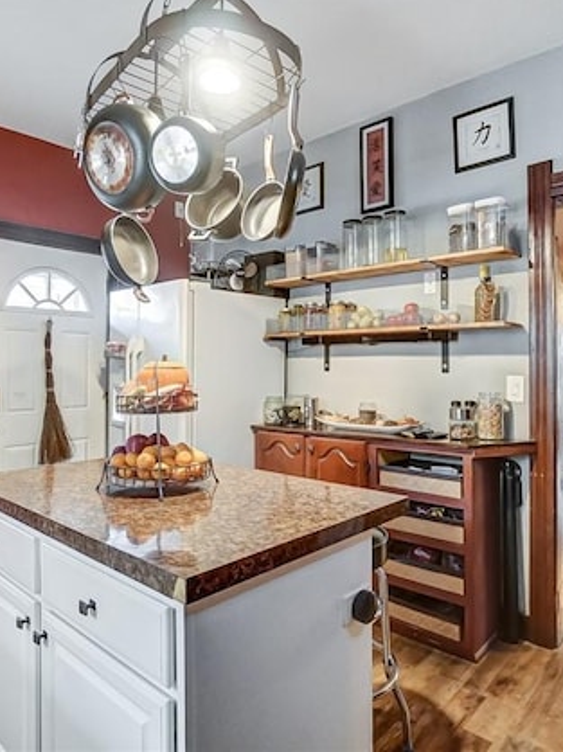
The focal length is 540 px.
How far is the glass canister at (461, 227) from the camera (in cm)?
263.1
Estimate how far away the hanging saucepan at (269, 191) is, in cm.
169.0
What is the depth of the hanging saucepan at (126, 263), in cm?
166.7
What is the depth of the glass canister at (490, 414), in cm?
259.0
